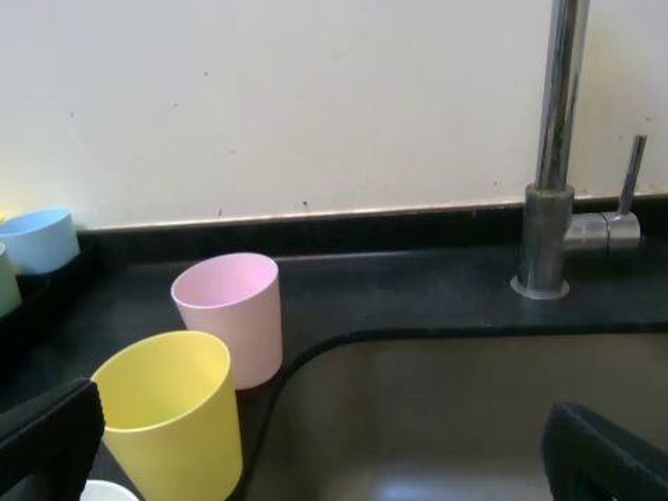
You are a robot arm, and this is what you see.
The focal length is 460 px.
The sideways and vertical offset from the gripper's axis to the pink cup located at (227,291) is 3.1 inches to the left and 4.7 inches down.
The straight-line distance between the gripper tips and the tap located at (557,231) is 13.1 inches.
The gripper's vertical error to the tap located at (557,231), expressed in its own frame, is 3.3 inches down.
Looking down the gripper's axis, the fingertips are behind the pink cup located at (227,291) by 8.8 inches.
